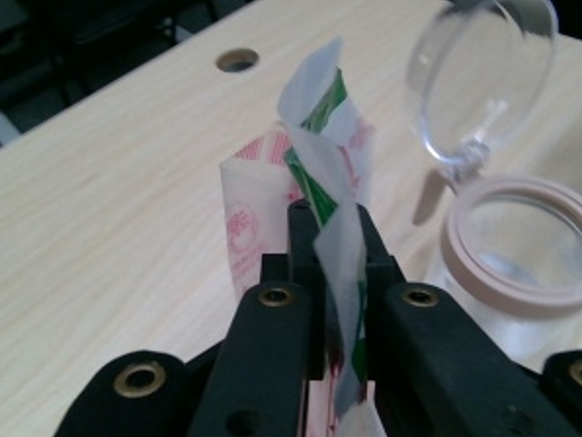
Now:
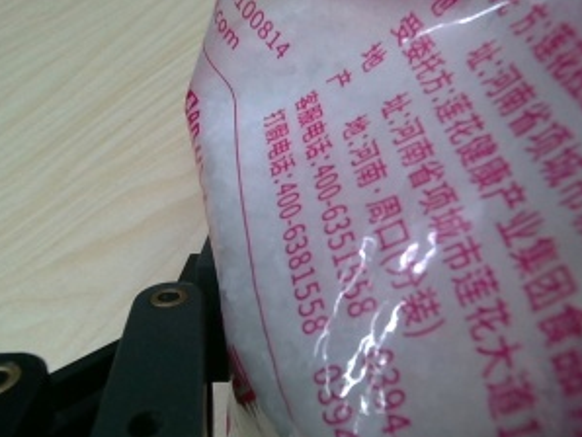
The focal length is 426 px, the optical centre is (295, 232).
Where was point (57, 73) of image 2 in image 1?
[114, 295]
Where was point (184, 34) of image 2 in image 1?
[203, 261]
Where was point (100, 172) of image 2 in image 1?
hidden
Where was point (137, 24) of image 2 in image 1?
[168, 251]
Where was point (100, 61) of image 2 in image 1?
[145, 285]
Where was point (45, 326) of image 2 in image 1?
out of view
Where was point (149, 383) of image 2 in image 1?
on the gripper
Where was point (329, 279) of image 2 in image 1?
out of view
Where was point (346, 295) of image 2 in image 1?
out of view
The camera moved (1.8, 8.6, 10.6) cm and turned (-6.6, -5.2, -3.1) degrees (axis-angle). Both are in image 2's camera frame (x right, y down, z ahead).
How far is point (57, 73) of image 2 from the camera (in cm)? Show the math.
Match in image 1: (114, 295)
Lens distortion: small
Corrected for the turn = (114, 295) rotated by (6.6, 5.2, 3.1) degrees = (158, 236)
Shift in y = 236 − 73 = 163 px
Pixels from centre = 236 − 232 = 4 px
Depth = (focal length × move down − pixels from centre × move ahead) / shift = (426 × 8.6 − 4 × 10.6) / 163 = (3663.6 − 42.4) / 163 = 3621.2 / 163 = 22.2 cm
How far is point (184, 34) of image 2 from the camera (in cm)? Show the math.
Match in image 1: (203, 261)
Lens distortion: small
Corrected for the turn = (203, 261) rotated by (6.6, 5.2, 3.1) degrees = (243, 208)
Shift in y = 208 − 34 = 174 px
Pixels from centre = 208 − 232 = -24 px
Depth = (focal length × move down − pixels from centre × move ahead) / shift = (426 × 8.6 − (-24) × 10.6) / 174 = (3663.6 − (-254.4)) / 174 = 3918 / 174 = 22.5 cm
